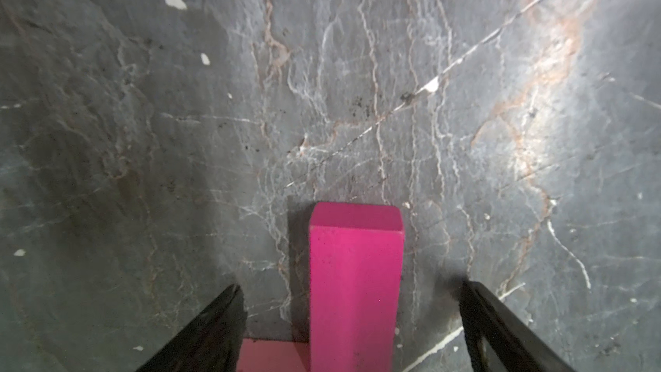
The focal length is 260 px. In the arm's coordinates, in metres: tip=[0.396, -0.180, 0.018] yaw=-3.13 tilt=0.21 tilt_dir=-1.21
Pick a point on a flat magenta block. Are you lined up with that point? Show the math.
Flat magenta block: pixel (355, 296)
Going straight down, the gripper lands at: (354, 303)
Error right in the picture: about 0.001 m
Error up in the picture: about 0.012 m
Picture right, in the arm's axes = (cos(yaw), sin(yaw)) = (cos(-3.13), sin(-3.13)) = (-1.000, -0.012)
Picture up, in the arm's axes = (-sin(yaw), cos(yaw)) = (0.012, -1.000)
Move = error right * picture right + error up * picture up = 0.001 * (-1.000, -0.012) + 0.012 * (0.012, -1.000) = (-0.001, -0.012) m
Goal = tip + move = (0.396, -0.180) + (-0.001, -0.012) = (0.395, -0.192) m
Length of the move = sqrt((-0.001)^2 + (-0.012)^2) = 0.012 m
Lined up (within 0.02 m)? 0.012 < 0.02, so yes
